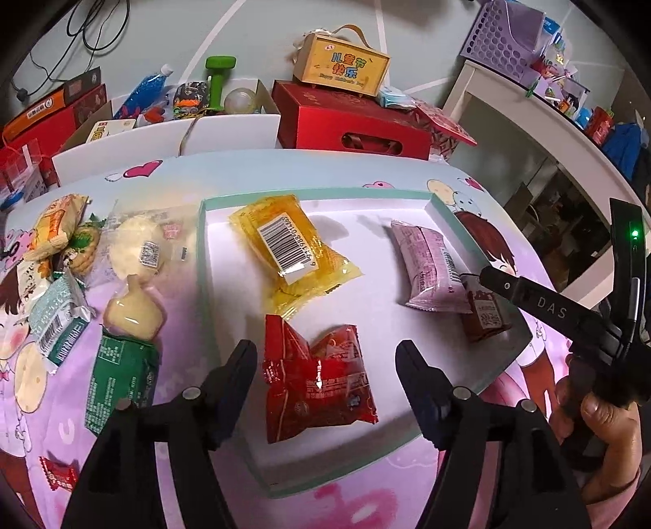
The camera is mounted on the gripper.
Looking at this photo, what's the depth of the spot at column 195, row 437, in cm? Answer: 5.3 cm
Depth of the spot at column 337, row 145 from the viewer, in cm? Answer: 42.1 cm
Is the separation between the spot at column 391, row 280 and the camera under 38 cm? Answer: Yep
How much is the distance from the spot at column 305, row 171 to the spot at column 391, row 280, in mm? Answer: 187 mm
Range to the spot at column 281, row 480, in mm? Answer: 119 mm
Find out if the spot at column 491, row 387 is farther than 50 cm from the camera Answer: Nope
